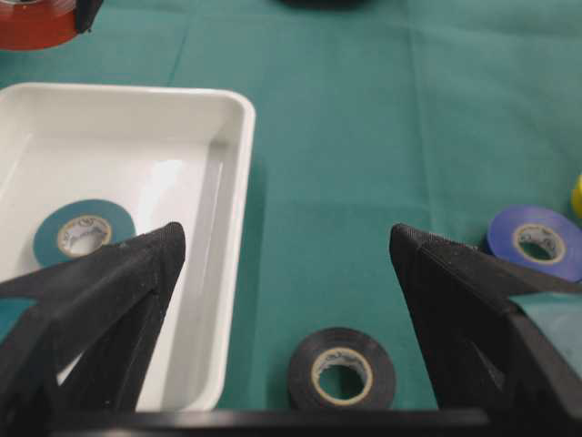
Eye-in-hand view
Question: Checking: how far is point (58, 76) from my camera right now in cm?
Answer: 57.9cm

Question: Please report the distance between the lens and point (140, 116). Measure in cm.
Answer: 51.0cm

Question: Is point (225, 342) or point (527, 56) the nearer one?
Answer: Point (225, 342)

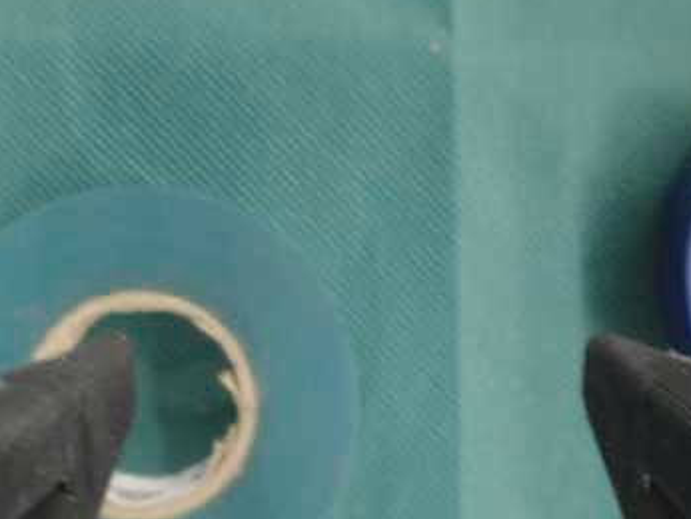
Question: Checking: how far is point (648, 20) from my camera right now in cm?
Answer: 23.0cm

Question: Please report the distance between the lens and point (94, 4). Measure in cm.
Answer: 22.4cm

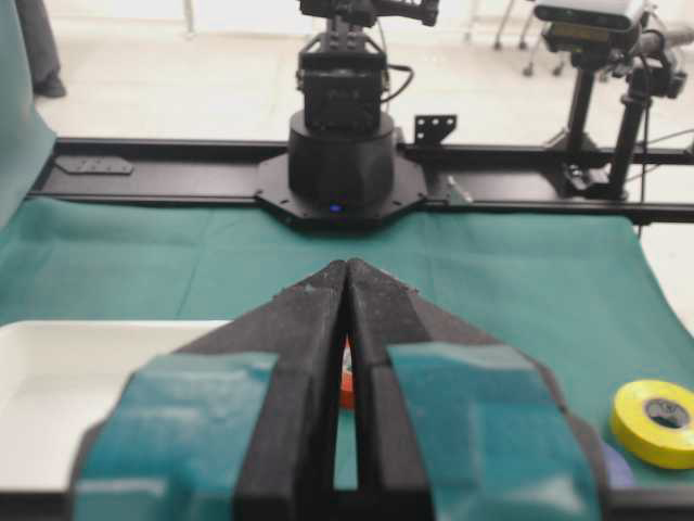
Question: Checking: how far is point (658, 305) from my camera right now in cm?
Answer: 68.1cm

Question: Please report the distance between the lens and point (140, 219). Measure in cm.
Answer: 79.6cm

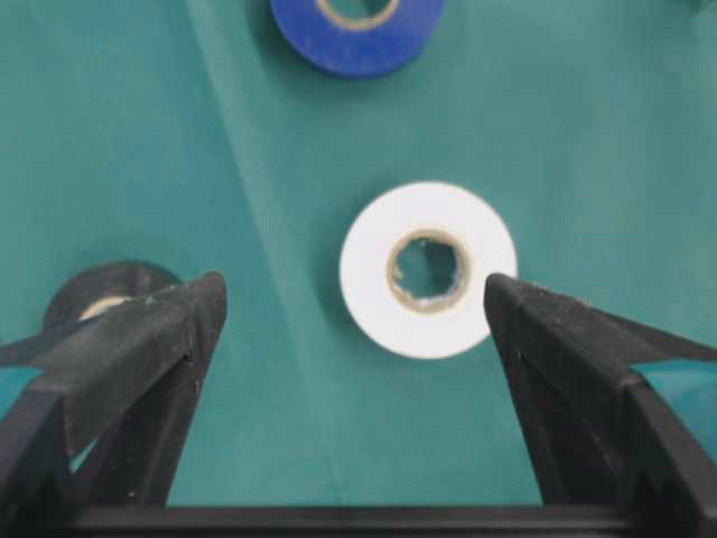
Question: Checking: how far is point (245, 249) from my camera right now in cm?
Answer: 33.1cm

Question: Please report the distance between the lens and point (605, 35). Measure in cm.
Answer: 32.3cm

